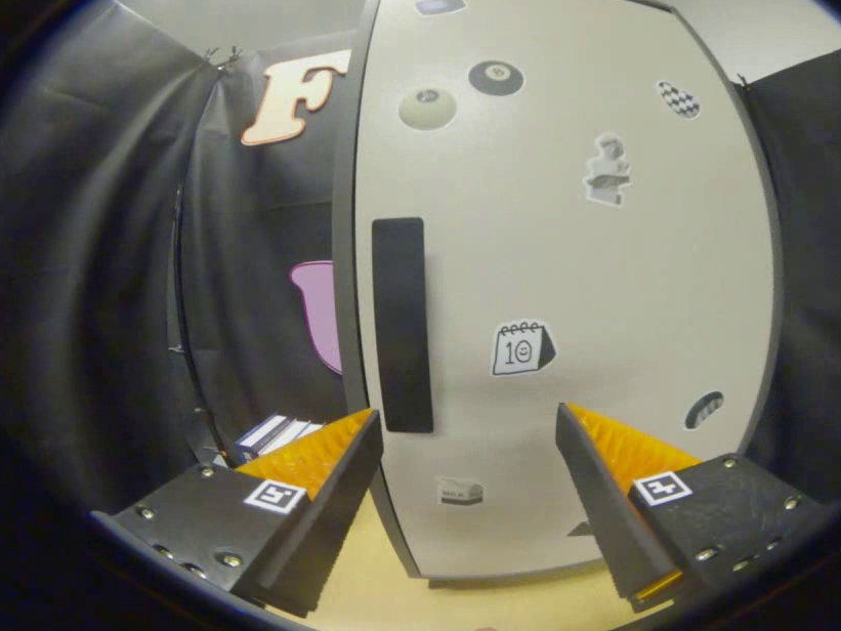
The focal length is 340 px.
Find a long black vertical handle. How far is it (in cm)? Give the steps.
Location: (402, 325)
Edges: (375, 327), (427, 324)
Size in the image = √((427 - 375)² + (327 - 324)²) = 52 px
Real size ≈ 3.2 cm
Depth = focal length · real size / size in the image = 340 · 3.2 / 52 = 20.9 cm
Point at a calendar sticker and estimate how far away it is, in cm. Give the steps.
Location: (521, 348)
Edges: (494, 350), (554, 344)
Size in the image = √((554 - 494)² + (350 - 344)²) = 60 px
Real size ≈ 4.1 cm
Depth = focal length · real size / size in the image = 340 · 4.1 / 60 = 23.2 cm
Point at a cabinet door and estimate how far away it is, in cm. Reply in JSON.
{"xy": [586, 289], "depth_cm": 21.5}
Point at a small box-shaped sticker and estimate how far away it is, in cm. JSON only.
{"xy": [460, 491], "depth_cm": 22.7}
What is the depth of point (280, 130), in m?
0.630
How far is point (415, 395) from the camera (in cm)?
19.6
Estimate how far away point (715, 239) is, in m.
0.214
